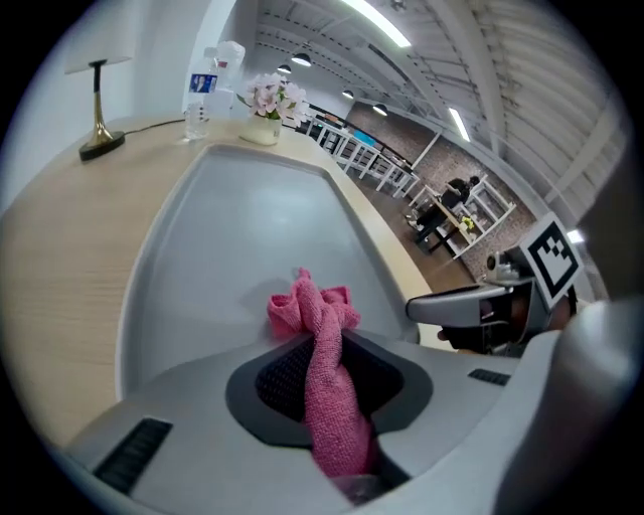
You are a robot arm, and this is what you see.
[request] Determine whether point (324, 192) is located at a distance greater than 500mm from the camera.
[reply] no
[request] Okay, point (209, 204) versus the pink cloth at (315, 306): which one's closer to the camera?
[reply] the pink cloth at (315, 306)
[request] Point (309, 362) is how far from the camera?
[reply] 91mm
[request] Looking at this photo, what's the depth of point (331, 210)?
[reply] 256mm
[request] What's the 3D distance the pink cloth at (315, 306) to point (324, 192)?
[reply] 244mm
[request] What's the distance from my viewpoint to point (263, 235)?
[reply] 162mm
[request] Quick one: depth of point (404, 356)?
[reply] 61mm
[request] Give the depth of point (269, 287) relative to the camera.
[reply] 130mm
